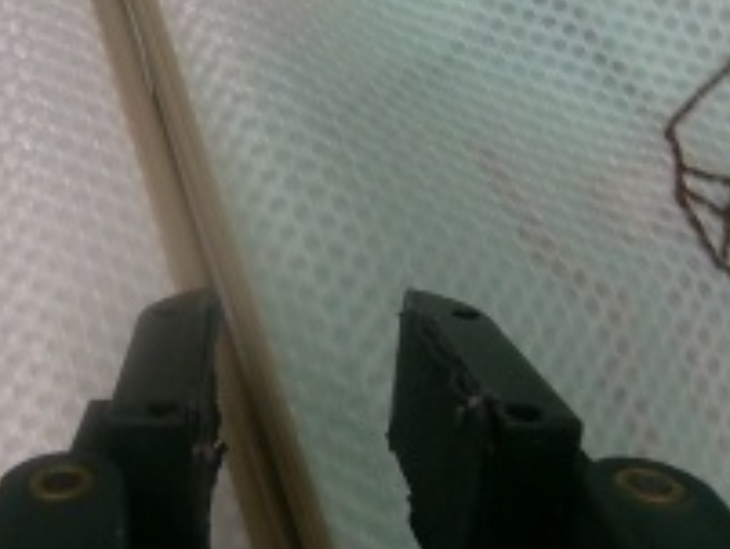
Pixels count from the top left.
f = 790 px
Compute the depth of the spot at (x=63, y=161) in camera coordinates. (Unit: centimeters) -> 14.4 cm
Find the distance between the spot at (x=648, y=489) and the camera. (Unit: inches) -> 2.8 in
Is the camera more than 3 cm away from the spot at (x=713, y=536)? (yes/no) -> yes
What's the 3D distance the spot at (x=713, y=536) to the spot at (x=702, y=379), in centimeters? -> 9.6 cm
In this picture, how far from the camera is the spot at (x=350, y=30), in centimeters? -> 17.2 cm
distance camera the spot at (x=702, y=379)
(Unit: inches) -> 6.1 in
